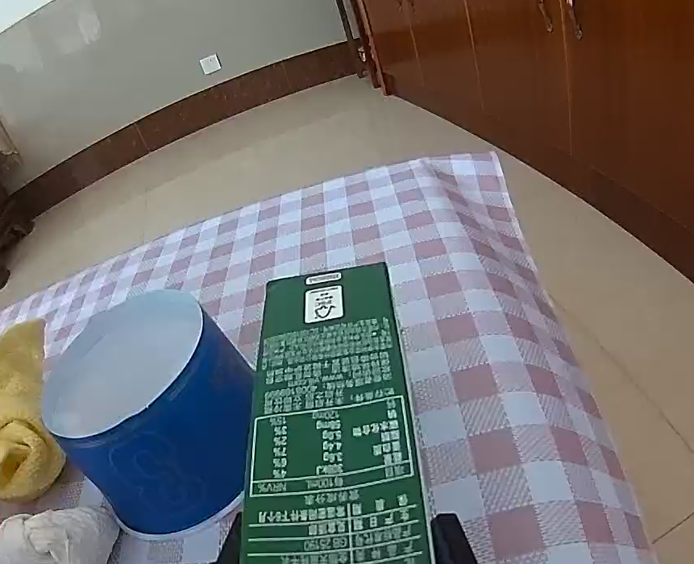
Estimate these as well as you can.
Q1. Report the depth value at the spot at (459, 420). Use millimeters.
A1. 157 millimeters.

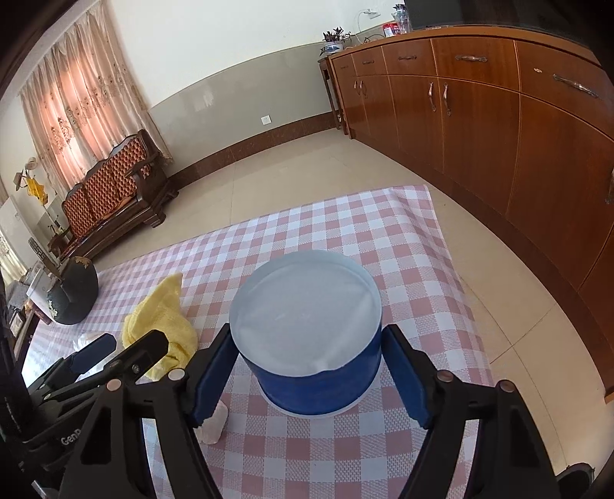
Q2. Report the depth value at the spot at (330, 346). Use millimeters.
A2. 87 millimeters.

